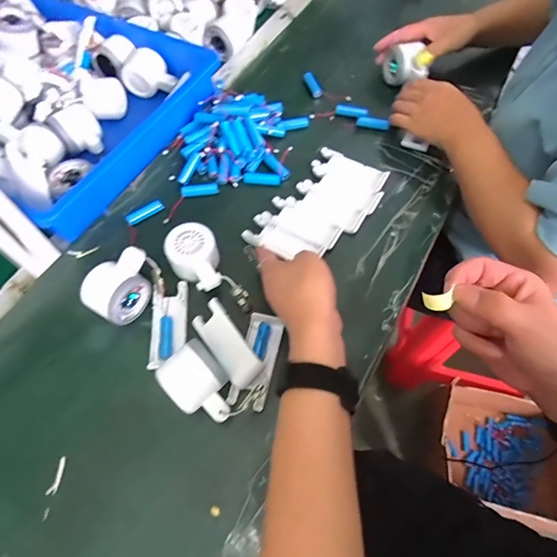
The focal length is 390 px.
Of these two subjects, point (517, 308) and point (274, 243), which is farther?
point (274, 243)

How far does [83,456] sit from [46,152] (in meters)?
0.405

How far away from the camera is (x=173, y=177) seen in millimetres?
568

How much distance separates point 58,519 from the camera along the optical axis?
1.252ft

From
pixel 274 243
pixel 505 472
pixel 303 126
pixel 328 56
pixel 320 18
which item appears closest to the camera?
pixel 274 243

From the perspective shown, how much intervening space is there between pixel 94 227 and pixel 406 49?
0.545 metres

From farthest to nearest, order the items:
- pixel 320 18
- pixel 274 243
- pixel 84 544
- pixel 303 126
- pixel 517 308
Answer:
pixel 320 18 > pixel 303 126 > pixel 274 243 > pixel 84 544 > pixel 517 308

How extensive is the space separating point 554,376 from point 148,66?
680mm

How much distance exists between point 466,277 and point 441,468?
1001 millimetres

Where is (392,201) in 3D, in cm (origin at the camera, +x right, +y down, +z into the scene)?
(15.9, -10.8, 54.5)

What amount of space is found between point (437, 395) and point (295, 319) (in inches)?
39.40

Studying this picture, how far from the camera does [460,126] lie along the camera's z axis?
0.508 metres

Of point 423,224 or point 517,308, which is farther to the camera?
point 423,224

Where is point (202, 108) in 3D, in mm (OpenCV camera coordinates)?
(-116, -260, 597)

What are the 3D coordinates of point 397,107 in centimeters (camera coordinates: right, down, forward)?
(17.5, -25.1, 57.4)

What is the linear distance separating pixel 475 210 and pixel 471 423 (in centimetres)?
86.5

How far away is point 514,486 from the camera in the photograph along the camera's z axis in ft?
3.495

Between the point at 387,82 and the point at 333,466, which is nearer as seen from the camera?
the point at 333,466

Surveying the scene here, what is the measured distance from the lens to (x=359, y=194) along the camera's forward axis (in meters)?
0.548

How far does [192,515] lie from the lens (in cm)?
40.4

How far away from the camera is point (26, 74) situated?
1.806 ft

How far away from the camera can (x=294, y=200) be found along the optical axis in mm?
542

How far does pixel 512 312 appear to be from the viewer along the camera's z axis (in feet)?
0.935
